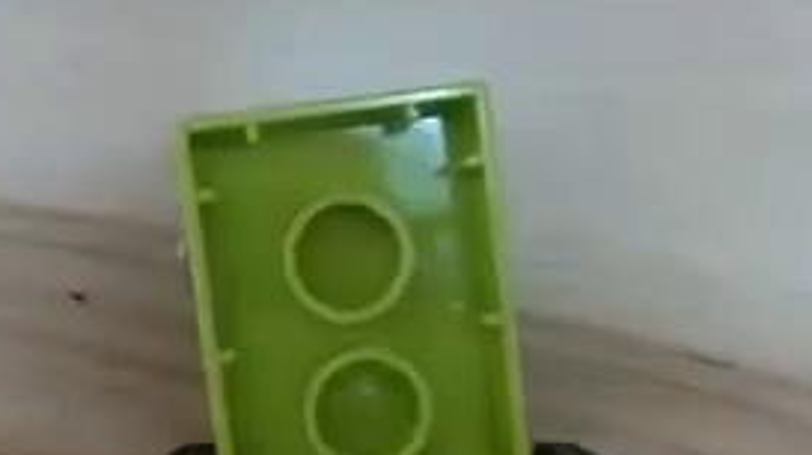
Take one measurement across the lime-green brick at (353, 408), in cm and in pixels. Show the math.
True span: about 3.1 cm
Edge pixels: (216, 425), (518, 389)
Apparent span = sqrt((518 - 216)^2 + (425 - 389)^2) = 304 px
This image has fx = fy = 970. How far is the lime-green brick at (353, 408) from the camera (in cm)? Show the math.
Depth = focal length * true span / apparent span = 970 * 3.1 / 304 = 9.9 cm
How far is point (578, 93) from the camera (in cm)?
11.0
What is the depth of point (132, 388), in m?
0.109
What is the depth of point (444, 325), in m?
0.099
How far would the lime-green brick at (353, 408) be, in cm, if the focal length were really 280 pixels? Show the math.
Depth = focal length * true span / apparent span = 280 * 3.1 / 304 = 2.9 cm
